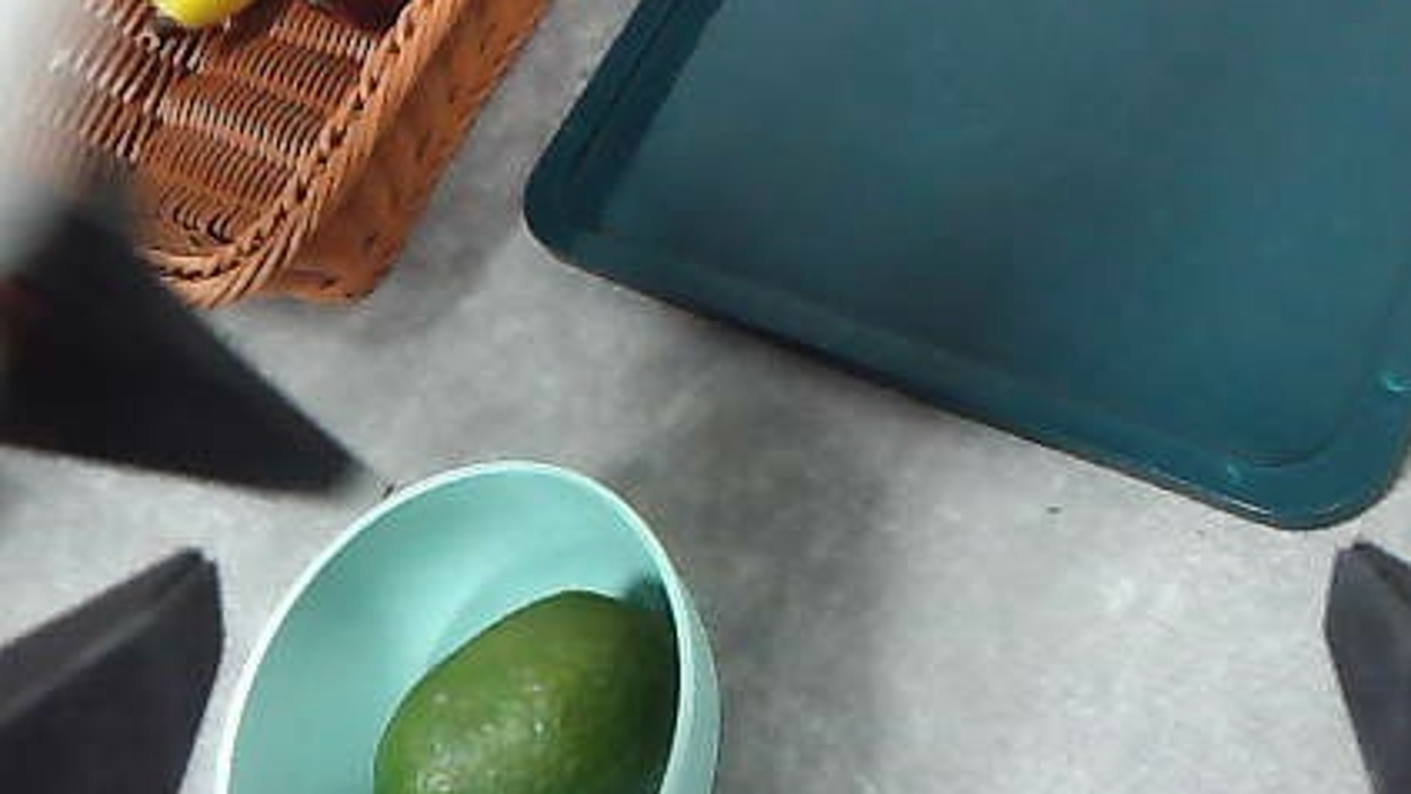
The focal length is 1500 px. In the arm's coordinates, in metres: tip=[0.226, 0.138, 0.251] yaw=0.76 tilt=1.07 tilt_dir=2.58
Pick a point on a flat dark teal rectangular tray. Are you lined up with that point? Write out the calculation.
Flat dark teal rectangular tray: at (1085, 158)
Spot straight below the gripper: below the picture
Offset right in the picture ~ -0.005 m
Offset up in the picture ~ 0.209 m
Picture right, in the arm's axes = (cos(yaw), sin(yaw)) = (cos(0.76), sin(0.76)) = (0.725, 0.689)
Picture up, in the arm's axes = (-sin(yaw), cos(yaw)) = (-0.689, 0.725)
Move = offset right * picture right + offset up * picture up = -0.005 * (0.725, 0.689) + 0.209 * (-0.689, 0.725) = (-0.148, 0.148) m
Goal = tip + move = (0.226, 0.138) + (-0.148, 0.148) = (0.078, 0.286) m
Distance to move = sqrt((-0.148)**2 + 0.148**2) = 0.209 m
Lined up (within 0.02 m)? 0.209 >= 0.02, so no
